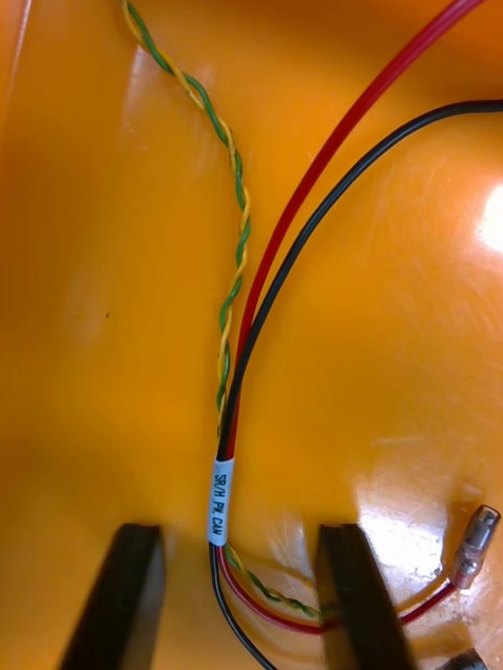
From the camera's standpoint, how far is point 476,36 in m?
0.070

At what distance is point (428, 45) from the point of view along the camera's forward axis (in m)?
0.069

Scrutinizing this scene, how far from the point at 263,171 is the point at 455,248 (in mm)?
39

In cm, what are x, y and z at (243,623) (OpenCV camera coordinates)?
(-0.2, 7.6, 10.9)

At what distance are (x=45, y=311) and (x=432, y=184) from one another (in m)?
0.079

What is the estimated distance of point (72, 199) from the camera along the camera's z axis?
77 millimetres

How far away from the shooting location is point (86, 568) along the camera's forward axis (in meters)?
0.103

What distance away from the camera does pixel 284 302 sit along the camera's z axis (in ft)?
0.273

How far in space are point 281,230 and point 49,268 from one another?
0.151ft

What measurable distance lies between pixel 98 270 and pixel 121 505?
0.056 meters

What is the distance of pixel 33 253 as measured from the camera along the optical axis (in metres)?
0.080

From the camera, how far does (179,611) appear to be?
0.352ft

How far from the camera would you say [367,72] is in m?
0.071

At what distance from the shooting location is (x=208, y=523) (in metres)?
0.095

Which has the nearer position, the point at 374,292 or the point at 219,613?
the point at 374,292

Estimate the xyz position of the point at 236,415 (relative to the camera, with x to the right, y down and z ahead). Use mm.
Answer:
(-3, 17, 88)

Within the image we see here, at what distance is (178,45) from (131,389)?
65 mm

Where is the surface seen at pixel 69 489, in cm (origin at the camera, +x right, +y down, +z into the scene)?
(-4.3, 3.6, 9.6)

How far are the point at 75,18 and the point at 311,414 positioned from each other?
85 millimetres
